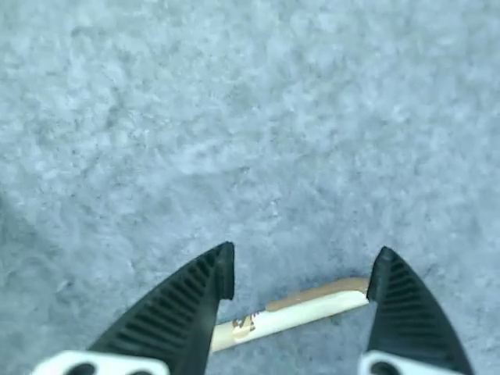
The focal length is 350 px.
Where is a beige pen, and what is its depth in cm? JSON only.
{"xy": [344, 294], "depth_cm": 15.0}
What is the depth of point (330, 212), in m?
0.141
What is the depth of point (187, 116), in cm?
13.0
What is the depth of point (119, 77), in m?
0.127
